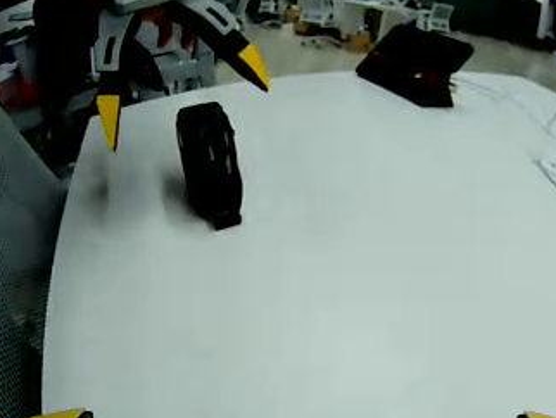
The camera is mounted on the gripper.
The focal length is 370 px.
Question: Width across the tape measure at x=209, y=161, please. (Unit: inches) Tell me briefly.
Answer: The width of the tape measure at x=209, y=161 is 2.0 inches.

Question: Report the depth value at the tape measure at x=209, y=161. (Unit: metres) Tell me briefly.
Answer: Measured from the camera, the tape measure at x=209, y=161 is 0.302 metres away.

